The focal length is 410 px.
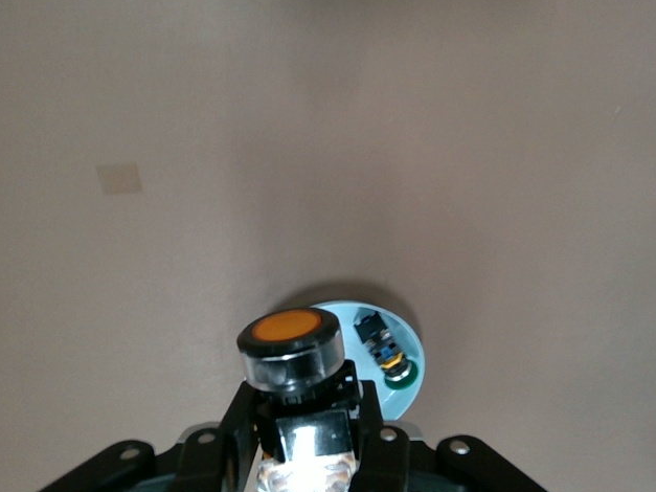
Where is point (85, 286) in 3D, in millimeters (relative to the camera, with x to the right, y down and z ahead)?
(-208, 34, 347)

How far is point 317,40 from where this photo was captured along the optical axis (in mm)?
301

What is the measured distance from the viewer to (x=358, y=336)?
38.4 centimetres

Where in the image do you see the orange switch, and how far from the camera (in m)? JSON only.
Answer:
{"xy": [290, 351], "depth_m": 0.129}

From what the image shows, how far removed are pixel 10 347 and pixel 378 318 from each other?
0.33 m

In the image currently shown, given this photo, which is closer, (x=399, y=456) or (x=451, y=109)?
(x=399, y=456)

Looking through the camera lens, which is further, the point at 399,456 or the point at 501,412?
the point at 501,412

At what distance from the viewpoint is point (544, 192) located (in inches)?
15.03

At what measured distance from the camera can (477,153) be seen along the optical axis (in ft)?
1.17

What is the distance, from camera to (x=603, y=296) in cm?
44.6

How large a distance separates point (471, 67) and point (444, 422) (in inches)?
15.41

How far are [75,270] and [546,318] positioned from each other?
471 mm

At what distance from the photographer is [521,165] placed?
367mm

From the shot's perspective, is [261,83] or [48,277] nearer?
[261,83]

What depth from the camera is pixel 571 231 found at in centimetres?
40.5

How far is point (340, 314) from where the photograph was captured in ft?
1.28

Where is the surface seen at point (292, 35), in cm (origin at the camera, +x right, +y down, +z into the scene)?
(-2.6, -15.5, 29.7)

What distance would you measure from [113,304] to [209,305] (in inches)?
3.23
